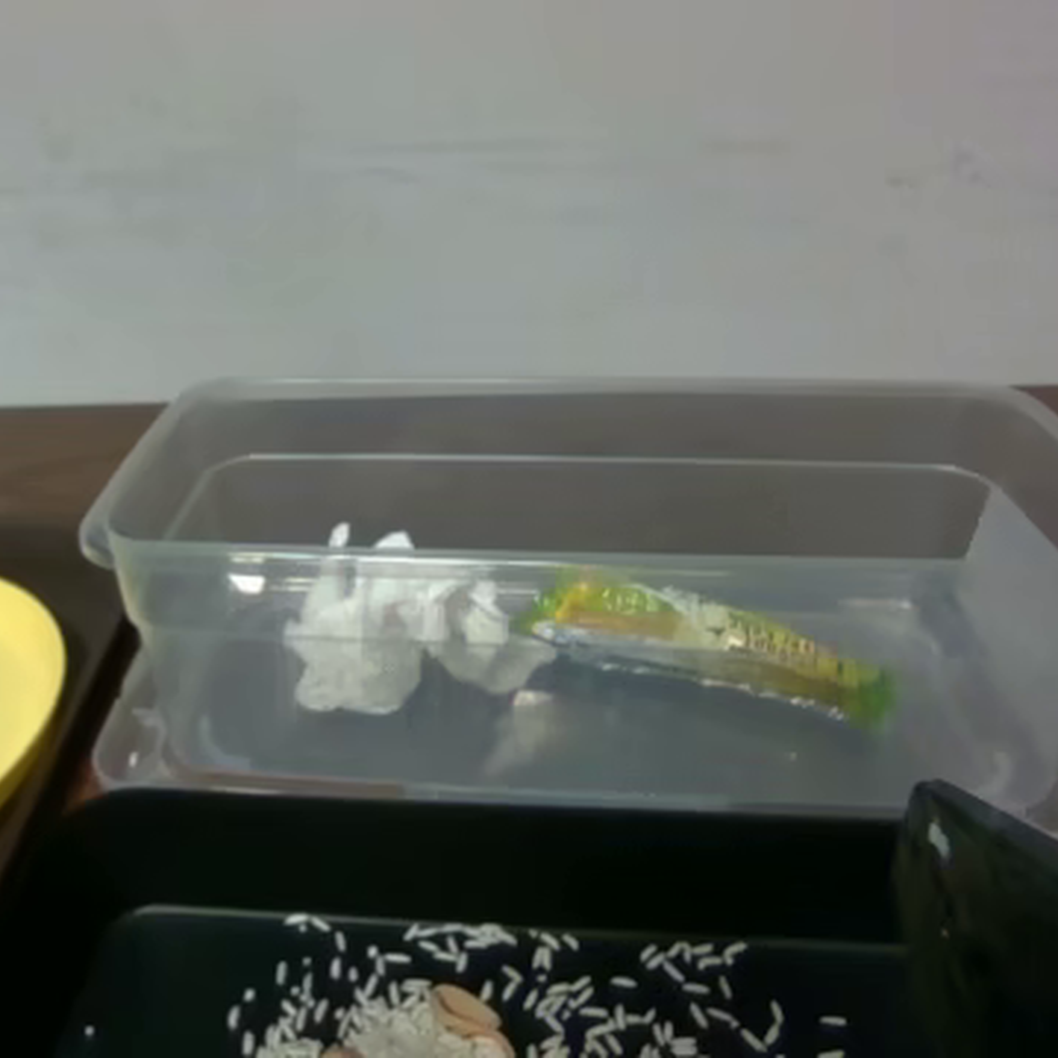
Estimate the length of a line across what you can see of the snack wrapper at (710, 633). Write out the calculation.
Physical size ≈ 2.5 cm
Edges: (700, 680), (717, 602)
Size in pixels = √((717 - 700)² + (680 - 602)²) = 80 px
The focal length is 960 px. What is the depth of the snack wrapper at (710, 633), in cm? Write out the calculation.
Depth = focal length · physical size / size in pixels = 960 · 2.5 / 80 = 30.0 cm
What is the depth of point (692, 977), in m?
0.259
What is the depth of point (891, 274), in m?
0.568
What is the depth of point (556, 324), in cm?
58.8
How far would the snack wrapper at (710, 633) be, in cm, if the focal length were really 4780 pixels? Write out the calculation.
Depth = focal length · physical size / size in pixels = 4780 · 2.5 / 80 = 149.4 cm
